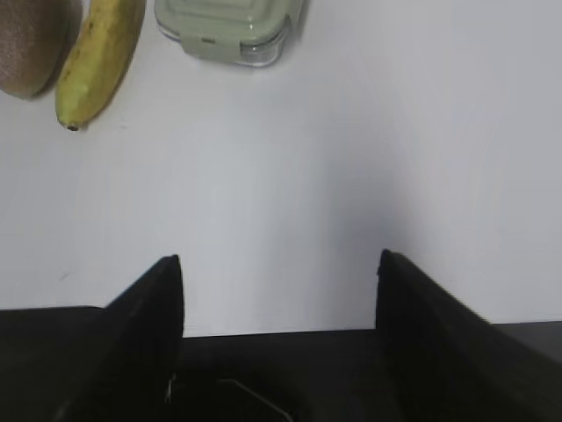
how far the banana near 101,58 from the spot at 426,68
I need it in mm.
about 256 millimeters
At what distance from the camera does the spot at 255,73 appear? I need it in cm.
about 35.9 centimeters
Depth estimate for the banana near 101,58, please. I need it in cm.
about 33.7 centimeters
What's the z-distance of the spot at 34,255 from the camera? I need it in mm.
about 327 millimeters
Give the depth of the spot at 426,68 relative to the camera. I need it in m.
about 0.347 meters
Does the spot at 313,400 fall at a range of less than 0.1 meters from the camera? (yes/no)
no
